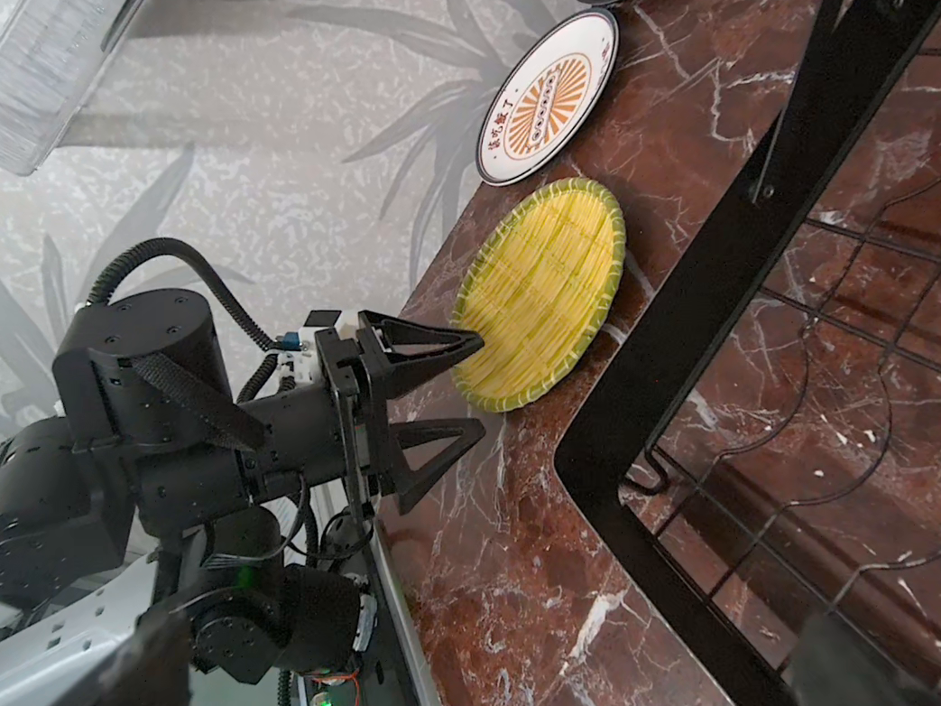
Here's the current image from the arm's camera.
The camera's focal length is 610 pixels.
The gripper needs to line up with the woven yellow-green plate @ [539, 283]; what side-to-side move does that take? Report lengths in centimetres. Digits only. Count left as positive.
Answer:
-3.7
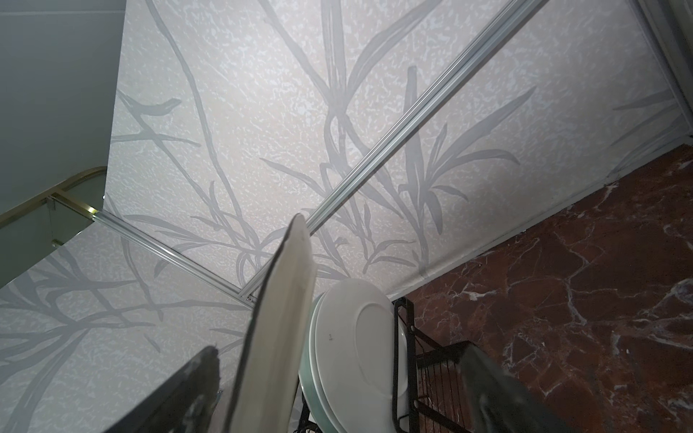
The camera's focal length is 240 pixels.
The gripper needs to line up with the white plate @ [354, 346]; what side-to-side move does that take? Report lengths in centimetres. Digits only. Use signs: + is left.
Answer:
-1.9
